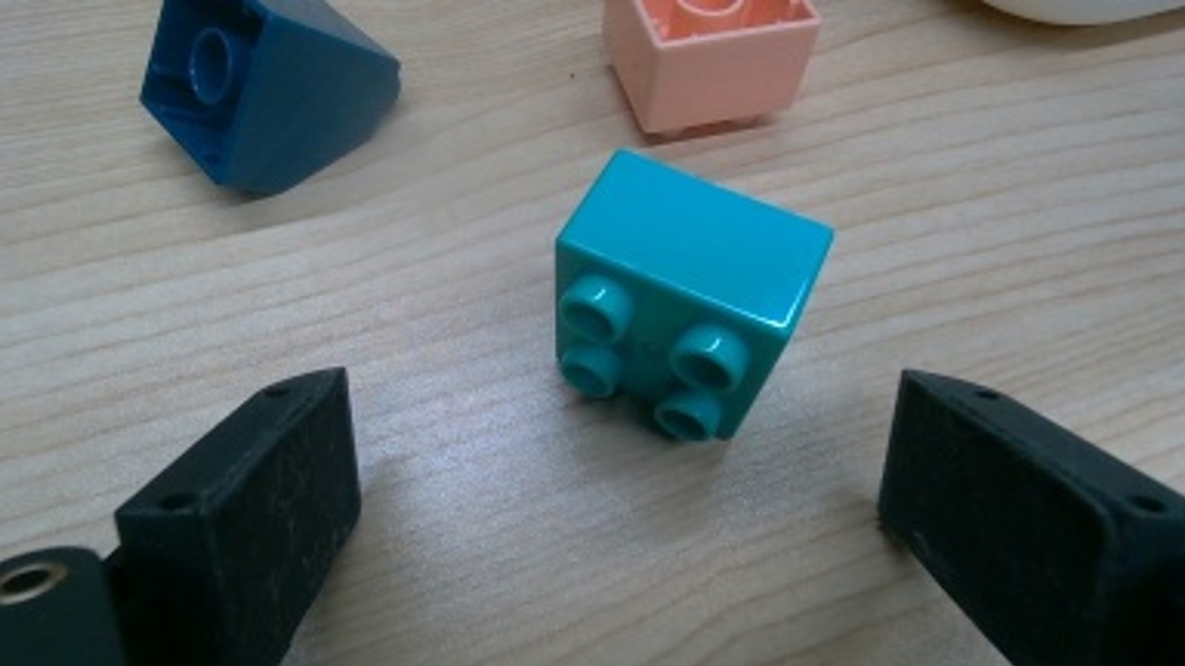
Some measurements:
Query: Grasp planning: width of the teal block?
Result: Width-wise, the teal block comes in at 1.2 inches.
Query: Where along the depth axis is the teal block, counting from the camera?
Result: The camera sees the teal block at a depth of 3.3 inches.
